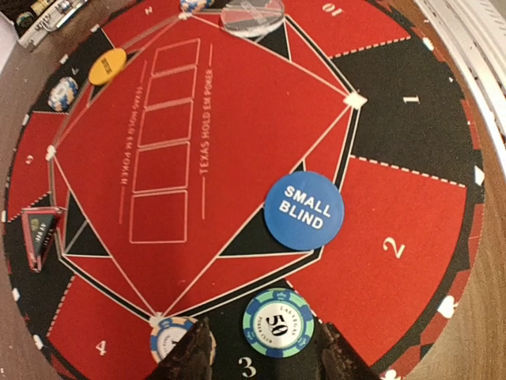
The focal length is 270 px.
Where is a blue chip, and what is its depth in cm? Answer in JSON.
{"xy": [304, 205], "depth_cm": 15.8}
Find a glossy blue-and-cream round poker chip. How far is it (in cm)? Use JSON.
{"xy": [278, 321], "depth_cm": 13.8}
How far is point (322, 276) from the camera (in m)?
0.15
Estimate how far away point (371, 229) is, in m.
0.15
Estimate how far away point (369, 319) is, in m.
0.14
